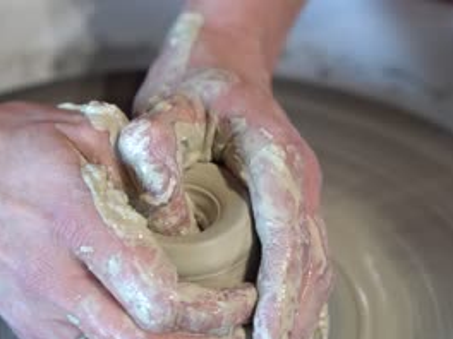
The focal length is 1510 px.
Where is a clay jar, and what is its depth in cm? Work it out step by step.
Pixel: (217, 231)
Opposite edges: (211, 163), (217, 286)
Size in pixels = √((217 − 211)² + (286 − 163)²) = 123 px
Physical size ≈ 8.0 cm
Distance from the camera = focal length × physical size ÷ size in pixels = 1510 × 8.0 ÷ 123 = 98.2 cm
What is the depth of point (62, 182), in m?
0.945
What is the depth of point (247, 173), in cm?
100.7
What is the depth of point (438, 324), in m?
1.067
